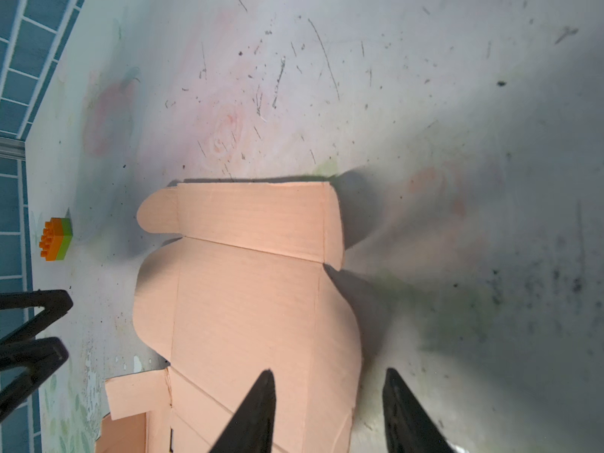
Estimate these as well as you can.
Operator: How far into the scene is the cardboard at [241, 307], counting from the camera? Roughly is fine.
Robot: 172 millimetres
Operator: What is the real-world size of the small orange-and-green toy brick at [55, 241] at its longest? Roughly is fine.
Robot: 70 millimetres
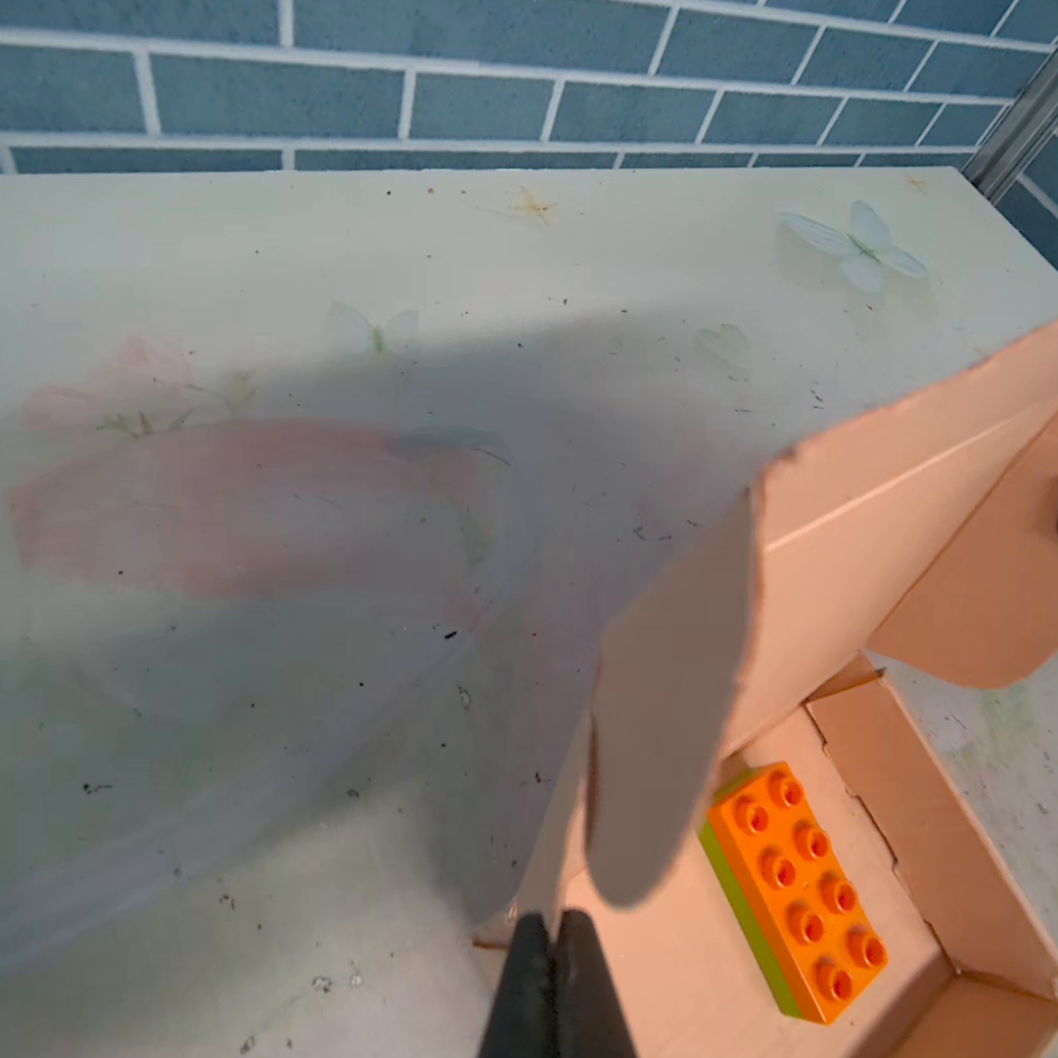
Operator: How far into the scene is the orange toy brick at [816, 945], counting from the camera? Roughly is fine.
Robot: 211 millimetres
